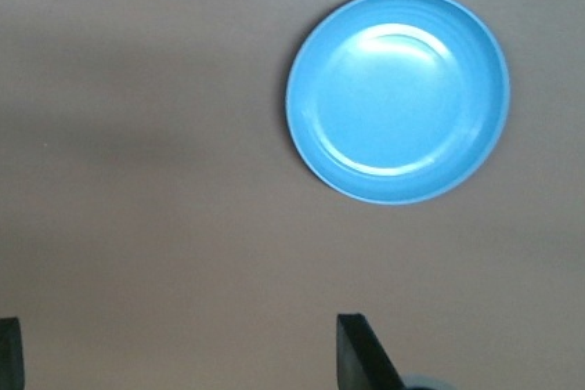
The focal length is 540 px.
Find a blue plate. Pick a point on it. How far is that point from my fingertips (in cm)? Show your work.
Where the fingertips would meet: pixel (180, 322), depth ≈ 16.4 cm
Blue plate: pixel (398, 91), depth ≈ 49.8 cm
Ahead = object depth - fingertip depth = 49.8 - 16.4 = 33.4 cm
Right of the fingertips ≈ 18.1 cm
Down from the fingertips ≈ -9.3 cm
Total distance = √(ahead² + right² + down²) = √(33.4² + 18.1² + (-9.3)²) = 39.1 cm
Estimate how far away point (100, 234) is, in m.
0.554
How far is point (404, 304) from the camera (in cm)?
54.9
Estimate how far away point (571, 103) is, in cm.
49.5
